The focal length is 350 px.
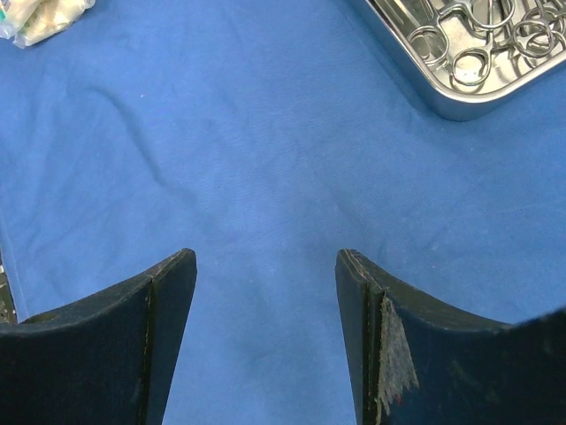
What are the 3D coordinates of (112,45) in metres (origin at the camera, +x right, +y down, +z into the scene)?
(-0.162, -0.161, 0.327)

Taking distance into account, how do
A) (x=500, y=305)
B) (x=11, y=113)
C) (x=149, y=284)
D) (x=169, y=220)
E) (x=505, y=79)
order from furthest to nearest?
(x=11, y=113) → (x=169, y=220) → (x=505, y=79) → (x=500, y=305) → (x=149, y=284)

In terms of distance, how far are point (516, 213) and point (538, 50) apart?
4.36 inches

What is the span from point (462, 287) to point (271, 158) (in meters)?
0.16

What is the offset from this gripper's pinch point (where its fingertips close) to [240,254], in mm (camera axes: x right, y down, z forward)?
(-24, 12, 111)

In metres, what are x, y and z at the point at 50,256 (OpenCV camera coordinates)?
(-0.208, 0.036, 0.308)

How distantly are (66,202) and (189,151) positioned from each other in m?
0.13

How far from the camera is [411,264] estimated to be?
227 mm

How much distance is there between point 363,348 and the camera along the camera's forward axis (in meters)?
0.10

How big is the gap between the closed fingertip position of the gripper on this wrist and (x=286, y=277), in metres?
0.10

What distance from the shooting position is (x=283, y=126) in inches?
10.52

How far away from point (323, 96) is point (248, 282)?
0.490ft

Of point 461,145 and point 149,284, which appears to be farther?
point 461,145

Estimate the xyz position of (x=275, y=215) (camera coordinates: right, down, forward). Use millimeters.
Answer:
(-6, 0, 258)

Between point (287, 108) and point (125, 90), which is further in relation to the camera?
point (125, 90)

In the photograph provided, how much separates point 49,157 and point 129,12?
15.7cm

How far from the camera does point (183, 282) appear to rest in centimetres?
13.1

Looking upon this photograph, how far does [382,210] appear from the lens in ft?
0.78

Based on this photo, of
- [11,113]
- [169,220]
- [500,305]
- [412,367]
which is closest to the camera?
[412,367]

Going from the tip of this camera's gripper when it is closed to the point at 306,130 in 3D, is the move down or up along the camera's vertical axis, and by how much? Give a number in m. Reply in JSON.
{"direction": "up", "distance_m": 0.081}

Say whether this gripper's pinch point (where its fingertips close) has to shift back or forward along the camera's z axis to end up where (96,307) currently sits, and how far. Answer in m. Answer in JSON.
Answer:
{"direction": "back", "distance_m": 0.067}

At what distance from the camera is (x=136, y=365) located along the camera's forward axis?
0.09m

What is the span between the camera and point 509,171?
220 mm

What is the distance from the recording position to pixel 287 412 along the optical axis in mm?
233

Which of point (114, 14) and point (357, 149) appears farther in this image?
point (114, 14)

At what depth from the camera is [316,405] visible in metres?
0.23

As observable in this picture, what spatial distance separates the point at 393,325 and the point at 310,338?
6.73 inches
